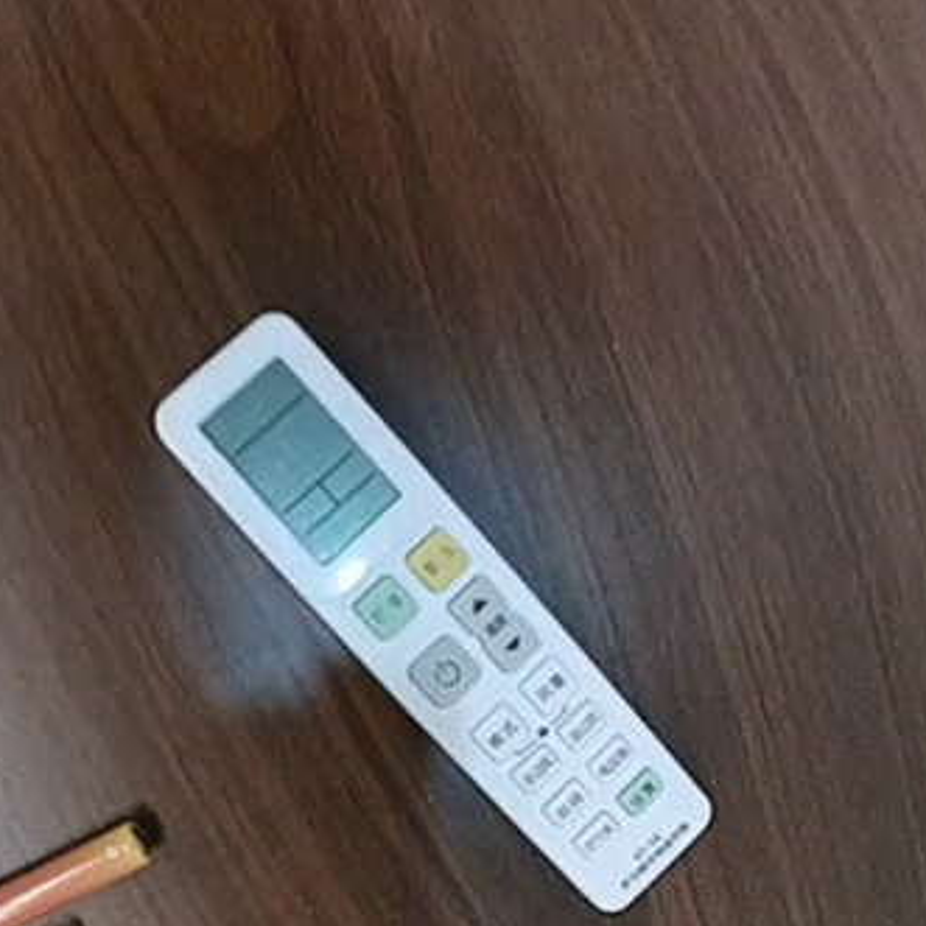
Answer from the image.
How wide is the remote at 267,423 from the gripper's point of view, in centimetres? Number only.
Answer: 3.4
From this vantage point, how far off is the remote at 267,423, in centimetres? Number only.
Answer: 18.3
